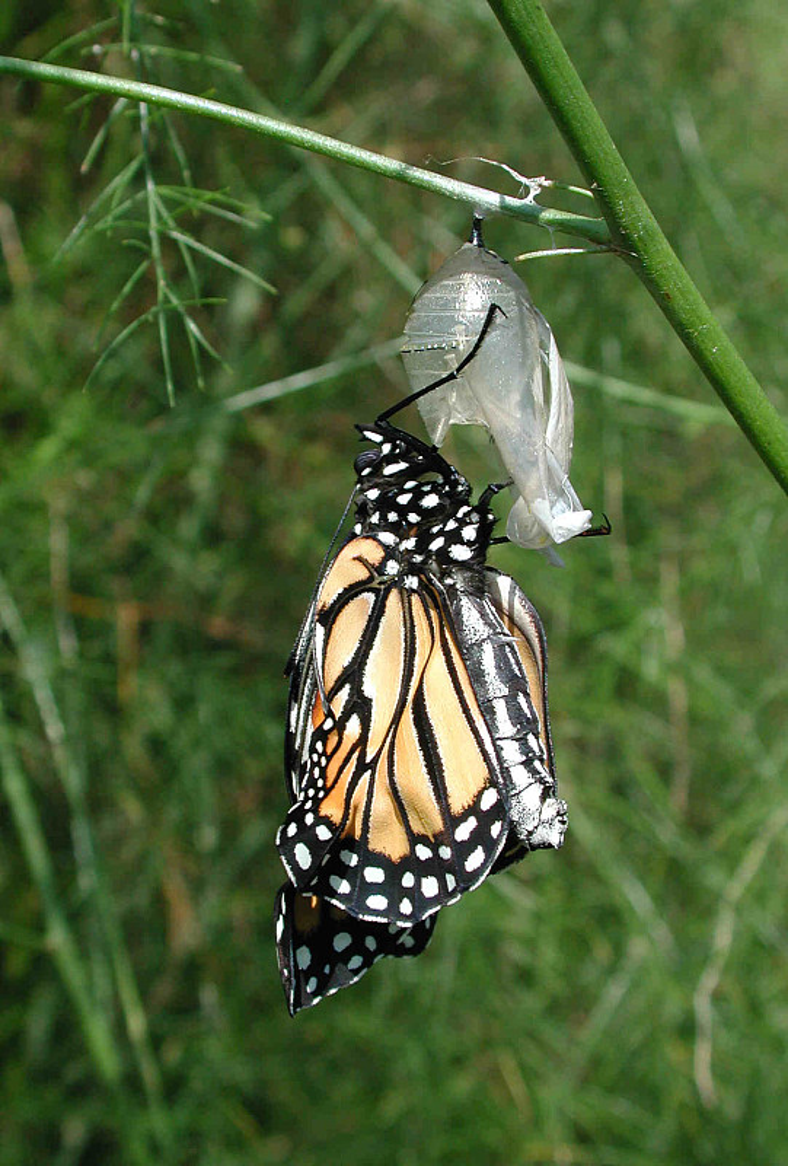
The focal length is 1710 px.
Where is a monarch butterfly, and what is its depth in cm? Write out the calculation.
Position in the image: (405, 725)
Opposite edges: (353, 981), (487, 322)
Size in the image = sqrt((487 - 353)^2 + (981 - 322)^2) = 672 px
Physical size: about 5.7 cm
Distance = focal length * physical size / size in the image = 1710 * 5.7 / 672 = 14.5 cm
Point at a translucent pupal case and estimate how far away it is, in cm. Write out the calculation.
Position in the image: (498, 385)
Opposite edges: (446, 263), (565, 540)
Size in the image = sqrt((565 - 446)^2 + (540 - 263)^2) = 301 px
Physical size: about 2.2 cm
Distance = focal length * physical size / size in the image = 1710 * 2.2 / 301 = 12.5 cm
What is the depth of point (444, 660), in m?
0.15
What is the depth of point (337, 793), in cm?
14.2
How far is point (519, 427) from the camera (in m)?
0.13
